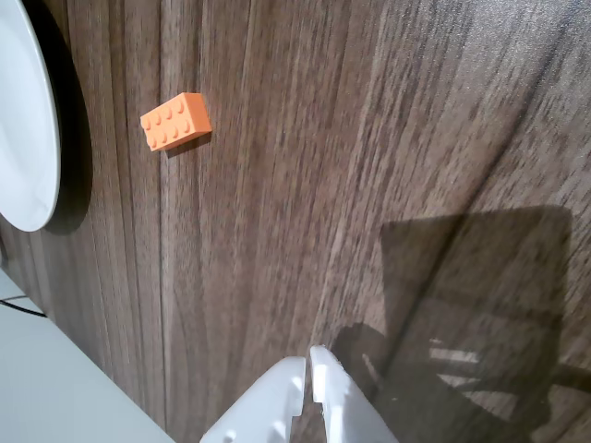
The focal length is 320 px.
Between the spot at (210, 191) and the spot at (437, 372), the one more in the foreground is the spot at (437, 372).
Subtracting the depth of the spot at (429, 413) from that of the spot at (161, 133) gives 0.023 meters.
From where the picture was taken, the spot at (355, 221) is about 0.122 meters away.
